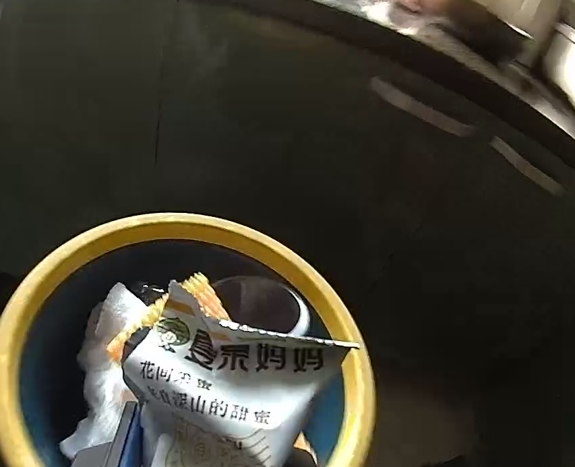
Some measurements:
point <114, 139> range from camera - 56 cm.
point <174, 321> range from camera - 9 cm.
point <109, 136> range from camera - 56 cm.
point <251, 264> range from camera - 31 cm.
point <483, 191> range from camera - 56 cm.
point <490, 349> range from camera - 83 cm.
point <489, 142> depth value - 51 cm.
